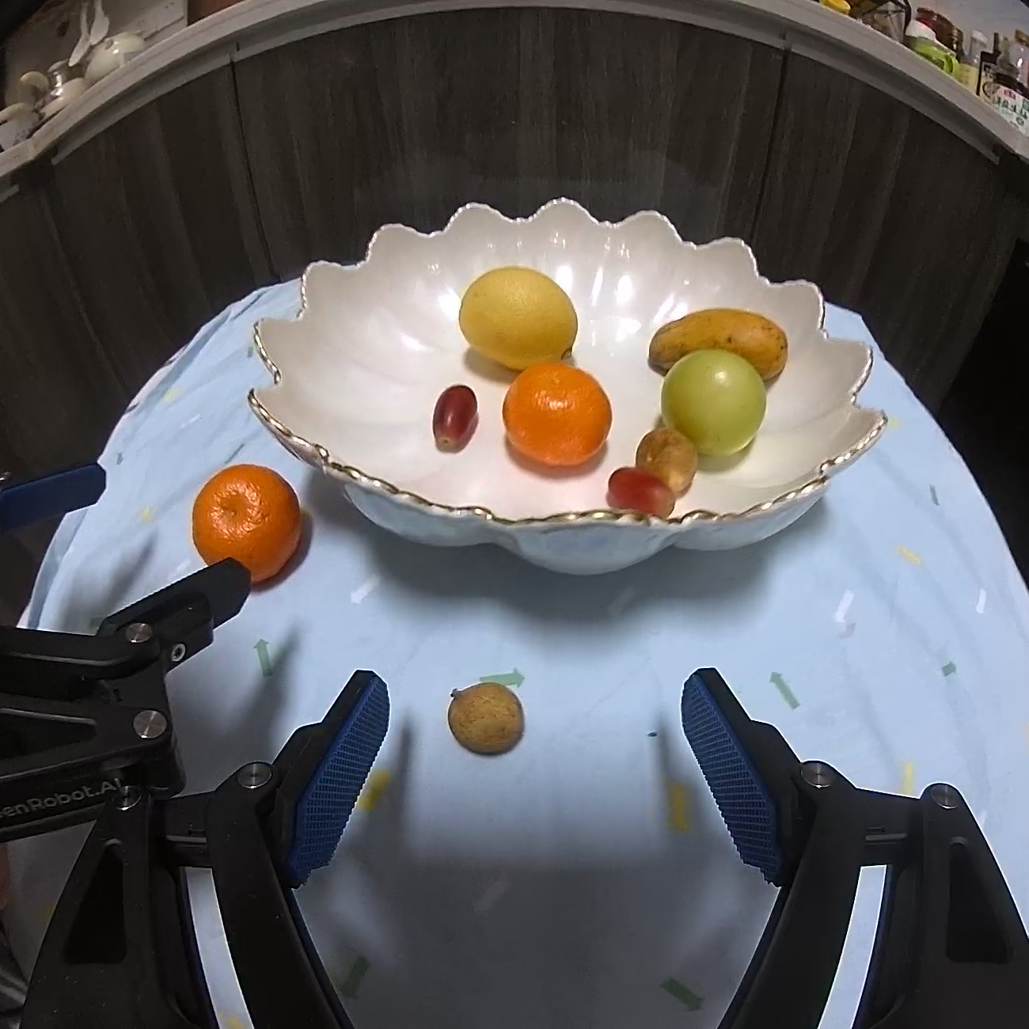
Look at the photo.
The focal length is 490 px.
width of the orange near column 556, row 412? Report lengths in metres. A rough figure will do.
roughly 0.04 m
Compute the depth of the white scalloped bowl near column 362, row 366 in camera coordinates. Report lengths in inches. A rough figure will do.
Depth: 9 in.
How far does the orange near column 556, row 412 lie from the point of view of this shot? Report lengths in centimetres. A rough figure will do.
The camera is 19 cm from the orange near column 556, row 412.
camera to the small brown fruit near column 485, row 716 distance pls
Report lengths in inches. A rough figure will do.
Looks like 5 in.
